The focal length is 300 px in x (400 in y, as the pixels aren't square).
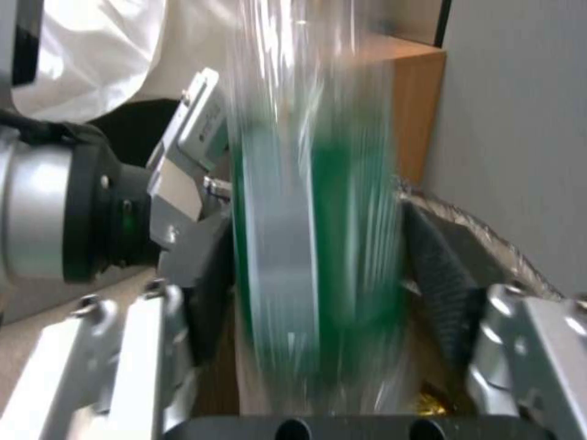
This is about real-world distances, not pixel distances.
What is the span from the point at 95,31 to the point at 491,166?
835mm

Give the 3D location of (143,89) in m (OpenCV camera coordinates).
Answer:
(-0.359, -0.236, 0.708)

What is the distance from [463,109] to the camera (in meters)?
0.654

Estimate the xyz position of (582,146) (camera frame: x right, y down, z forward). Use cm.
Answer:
(50.1, -9.6, 50.4)

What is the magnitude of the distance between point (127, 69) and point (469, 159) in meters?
0.766

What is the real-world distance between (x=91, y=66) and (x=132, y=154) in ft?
0.627

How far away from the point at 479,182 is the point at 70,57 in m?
0.878

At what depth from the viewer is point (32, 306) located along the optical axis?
27.55 inches

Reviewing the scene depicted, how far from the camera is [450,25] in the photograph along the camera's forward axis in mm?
625

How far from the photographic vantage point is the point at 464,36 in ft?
1.996

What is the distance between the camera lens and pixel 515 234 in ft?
2.092

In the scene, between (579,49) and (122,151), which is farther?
(122,151)

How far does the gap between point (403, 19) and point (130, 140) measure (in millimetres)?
701

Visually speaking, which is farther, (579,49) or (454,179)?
(454,179)

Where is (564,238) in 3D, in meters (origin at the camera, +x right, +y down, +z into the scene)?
(0.526, 0.025, 0.563)

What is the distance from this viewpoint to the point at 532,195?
23.16 inches

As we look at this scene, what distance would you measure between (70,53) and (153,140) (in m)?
0.218

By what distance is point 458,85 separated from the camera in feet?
2.123

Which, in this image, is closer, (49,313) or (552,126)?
(552,126)

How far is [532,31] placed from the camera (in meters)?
0.516

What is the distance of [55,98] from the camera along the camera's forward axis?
58.4cm
